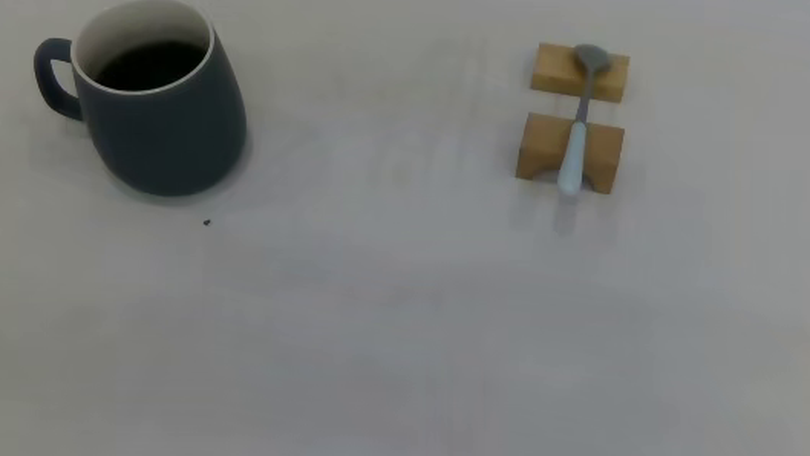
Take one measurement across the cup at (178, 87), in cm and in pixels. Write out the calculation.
True span ~ 9.1 cm
Edges: (89, 132), (229, 62)
Span in pixels = sqrt((229 - 89)**2 + (132 - 62)**2) = 157 px
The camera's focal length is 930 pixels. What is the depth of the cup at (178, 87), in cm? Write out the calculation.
Depth = focal length * true span / span in pixels = 930 * 9.1 / 157 = 53.9 cm
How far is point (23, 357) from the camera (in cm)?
52.5
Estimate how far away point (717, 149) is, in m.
0.598
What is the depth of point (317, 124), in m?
0.610
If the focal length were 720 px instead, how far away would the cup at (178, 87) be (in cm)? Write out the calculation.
Depth = focal length * true span / span in pixels = 720 * 9.1 / 157 = 41.7 cm
